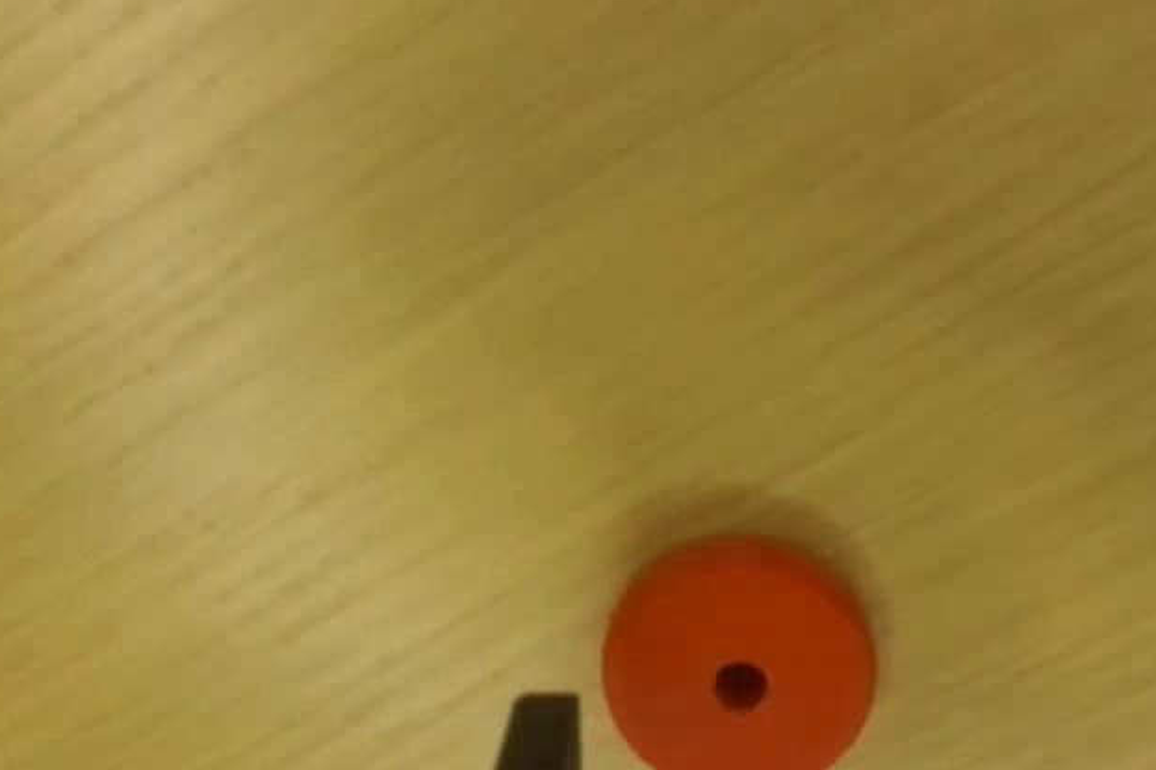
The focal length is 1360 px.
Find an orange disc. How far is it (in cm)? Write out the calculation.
Position in the image: (739, 648)
Edges: (603, 667), (874, 667)
Apparent size = 874 - 603 = 271 px
Real size ≈ 3.7 cm
Distance = focal length · real size / apparent size = 1360 · 3.7 / 271 = 18.6 cm
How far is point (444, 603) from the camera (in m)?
0.190
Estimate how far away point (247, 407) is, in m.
0.180
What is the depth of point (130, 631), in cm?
19.2
